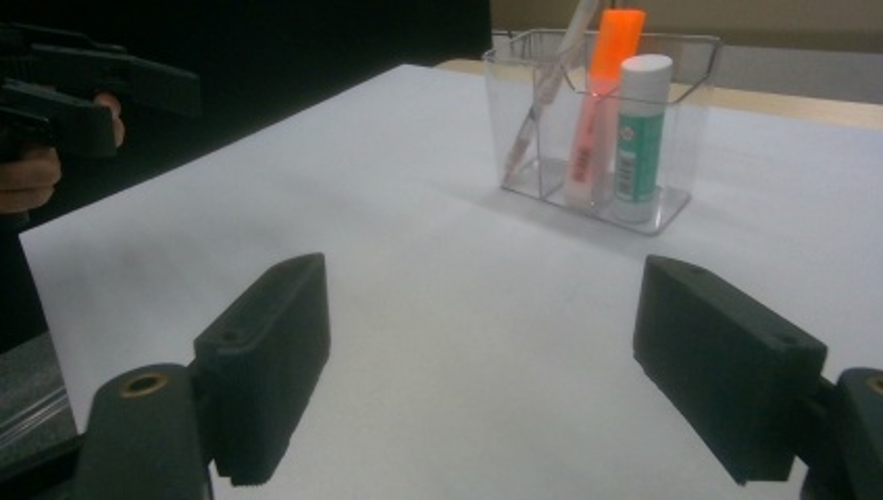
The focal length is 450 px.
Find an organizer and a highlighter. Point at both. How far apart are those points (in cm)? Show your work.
Organizer: pixel (540, 88), depth ~ 27.6 cm
Highlighter: pixel (586, 182), depth ~ 29.4 cm
Difference in the image plane ~ 6.4 cm
Depth difference = 29.4 - 27.6 = 1.8 cm
Straight-line distance = sqrt(difference in the image plane**2 + depth difference**2) = sqrt(6.4**2 + 1.8**2) = 6.6 cm
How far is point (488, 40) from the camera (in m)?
1.375
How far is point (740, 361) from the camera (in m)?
0.068
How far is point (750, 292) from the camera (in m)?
0.234
